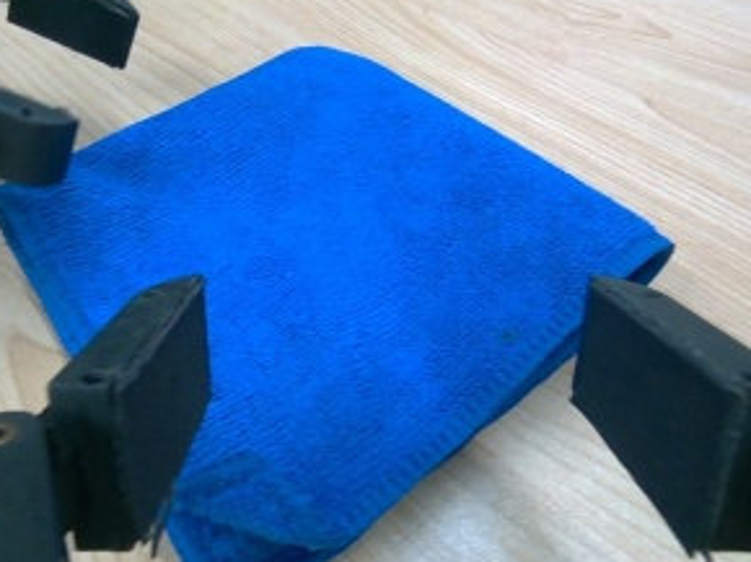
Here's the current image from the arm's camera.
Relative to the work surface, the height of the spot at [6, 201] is 1 inch.
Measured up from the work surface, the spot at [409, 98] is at 1 inch.
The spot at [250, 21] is 0 inches above the work surface.
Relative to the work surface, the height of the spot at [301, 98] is 1 inch.
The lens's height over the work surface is 6 inches.
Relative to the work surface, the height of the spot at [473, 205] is 1 inch.
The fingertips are 2 inches off the work surface.
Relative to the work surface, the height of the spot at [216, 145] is 1 inch.
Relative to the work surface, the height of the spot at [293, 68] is 1 inch.
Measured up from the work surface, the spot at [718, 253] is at 0 inches.
